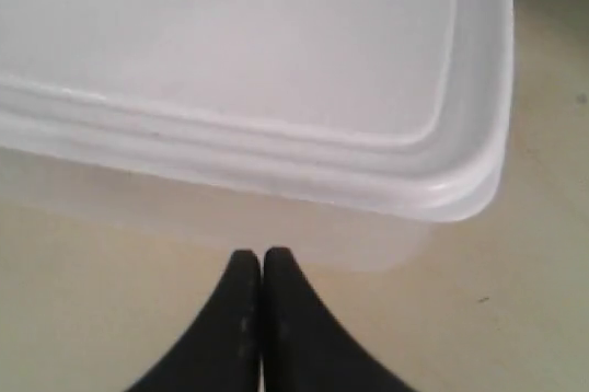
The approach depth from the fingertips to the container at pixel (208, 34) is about 5 cm.
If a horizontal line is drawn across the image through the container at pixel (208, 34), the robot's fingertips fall below it.
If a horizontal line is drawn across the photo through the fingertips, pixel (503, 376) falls below it.
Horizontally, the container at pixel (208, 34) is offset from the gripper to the left.
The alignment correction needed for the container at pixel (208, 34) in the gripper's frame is 1 cm left and 5 cm up.
